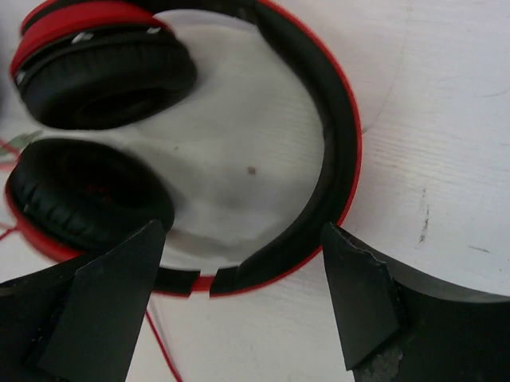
- If you slide a sheet of paper up over the printed photo from its bottom edge, which of the ear cup at pixel (x=82, y=191) or the headphones at pixel (x=98, y=65) gets hidden first?
- The ear cup.
- Rotating the picture 90 degrees counterclockwise, which would sit farther right, the headphones at pixel (x=98, y=65) or the ear cup at pixel (x=82, y=191)?
- The ear cup.
- Fill the blank with right or left so the sentence is incorrect for the camera view: 'The gripper is not to the ___ of the ear cup at pixel (x=82, y=191).'
- Right.
